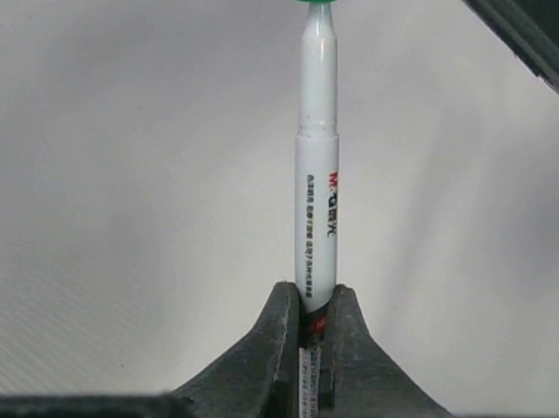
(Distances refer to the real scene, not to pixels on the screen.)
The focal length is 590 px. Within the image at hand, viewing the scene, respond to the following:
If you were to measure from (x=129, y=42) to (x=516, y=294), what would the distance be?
0.281 metres

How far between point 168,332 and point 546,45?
0.234 meters

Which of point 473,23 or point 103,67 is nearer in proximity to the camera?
point 103,67

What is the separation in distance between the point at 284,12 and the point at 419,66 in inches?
3.97

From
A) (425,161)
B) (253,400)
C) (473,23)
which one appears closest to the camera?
(253,400)

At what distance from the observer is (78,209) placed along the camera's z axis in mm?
310

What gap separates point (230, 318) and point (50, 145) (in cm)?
13.1

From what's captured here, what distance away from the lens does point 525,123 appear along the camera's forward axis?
417 mm

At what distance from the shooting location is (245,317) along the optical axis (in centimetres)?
30.6

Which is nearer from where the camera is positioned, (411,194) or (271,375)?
(271,375)

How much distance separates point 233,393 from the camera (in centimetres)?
8.2

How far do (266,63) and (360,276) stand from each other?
15.0cm

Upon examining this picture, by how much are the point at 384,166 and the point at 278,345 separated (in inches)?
10.97

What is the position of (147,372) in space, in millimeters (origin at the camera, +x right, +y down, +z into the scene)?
(-62, 78, 284)

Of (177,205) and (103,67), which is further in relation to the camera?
(103,67)

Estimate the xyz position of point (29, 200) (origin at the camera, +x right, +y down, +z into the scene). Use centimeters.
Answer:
(-12.4, -0.4, 30.6)

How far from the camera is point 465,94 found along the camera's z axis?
0.413 meters

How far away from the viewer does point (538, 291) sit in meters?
0.358

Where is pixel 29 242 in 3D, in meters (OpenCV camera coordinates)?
(-0.120, 0.017, 0.297)

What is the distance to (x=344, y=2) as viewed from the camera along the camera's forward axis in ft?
1.376

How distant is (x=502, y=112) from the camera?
41.6 cm

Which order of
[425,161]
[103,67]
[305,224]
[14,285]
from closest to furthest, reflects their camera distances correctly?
1. [305,224]
2. [14,285]
3. [103,67]
4. [425,161]

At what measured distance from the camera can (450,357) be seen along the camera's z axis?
0.324m
